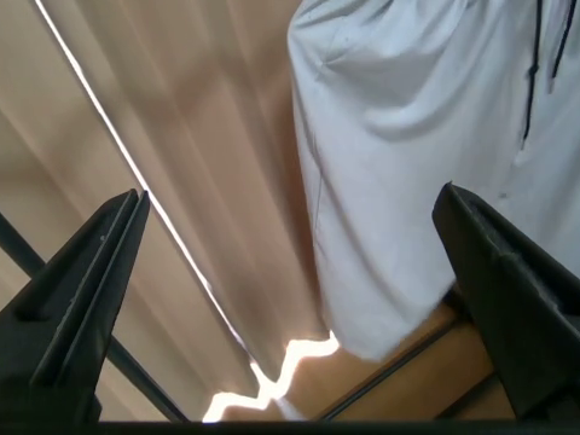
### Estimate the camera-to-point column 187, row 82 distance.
Approximately 0.628 meters

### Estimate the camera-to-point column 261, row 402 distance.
Approximately 1.060 meters

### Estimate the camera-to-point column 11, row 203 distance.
Approximately 0.569 meters

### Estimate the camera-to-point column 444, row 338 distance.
Approximately 1.115 meters

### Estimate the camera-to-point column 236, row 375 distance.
Approximately 1.018 meters

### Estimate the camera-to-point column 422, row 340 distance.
Approximately 1.118 meters

